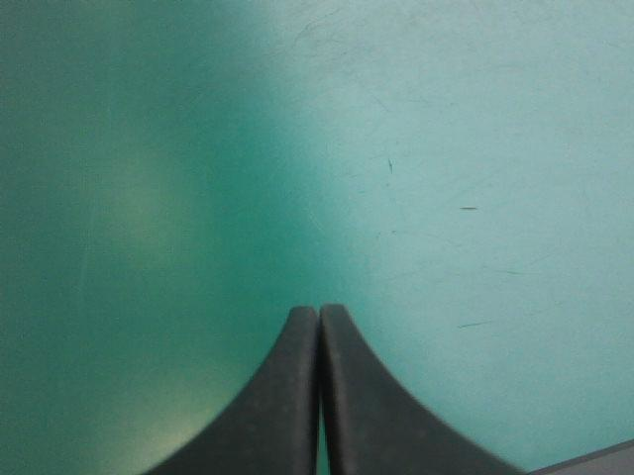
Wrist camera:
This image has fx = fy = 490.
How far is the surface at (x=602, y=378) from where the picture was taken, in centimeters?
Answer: 23.2 centimeters
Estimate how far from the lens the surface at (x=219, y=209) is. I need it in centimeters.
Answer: 29.8 centimeters
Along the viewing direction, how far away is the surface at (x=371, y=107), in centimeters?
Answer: 30.5 centimeters
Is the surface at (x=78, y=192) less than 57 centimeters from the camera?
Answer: Yes
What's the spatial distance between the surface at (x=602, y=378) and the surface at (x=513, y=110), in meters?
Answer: 0.151 meters
